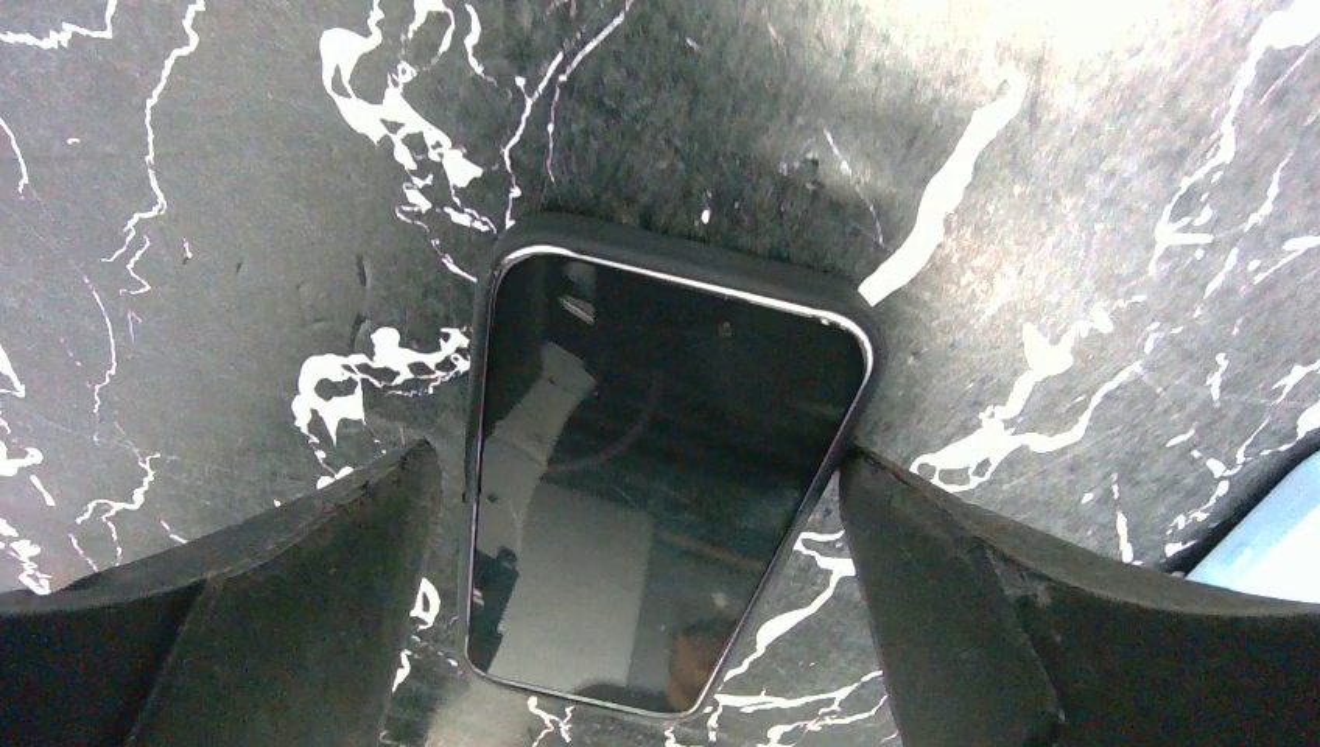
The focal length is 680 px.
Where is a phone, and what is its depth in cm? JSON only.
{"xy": [676, 357], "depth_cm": 12.5}
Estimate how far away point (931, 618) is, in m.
0.10
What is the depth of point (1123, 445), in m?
0.14
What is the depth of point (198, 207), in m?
0.13
